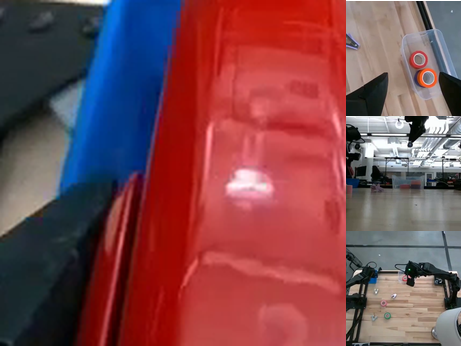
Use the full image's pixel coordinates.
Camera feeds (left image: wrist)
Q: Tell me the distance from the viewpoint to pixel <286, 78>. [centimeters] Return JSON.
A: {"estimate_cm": 9.0}
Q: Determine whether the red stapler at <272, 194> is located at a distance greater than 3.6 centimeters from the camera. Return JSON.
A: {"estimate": true}
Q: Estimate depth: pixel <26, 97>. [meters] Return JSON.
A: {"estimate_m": 0.259}
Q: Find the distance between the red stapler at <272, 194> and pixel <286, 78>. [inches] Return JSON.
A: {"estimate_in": 0.8}
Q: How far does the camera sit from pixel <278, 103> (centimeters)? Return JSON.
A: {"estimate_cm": 8.7}
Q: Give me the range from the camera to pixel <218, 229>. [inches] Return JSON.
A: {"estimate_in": 2.9}
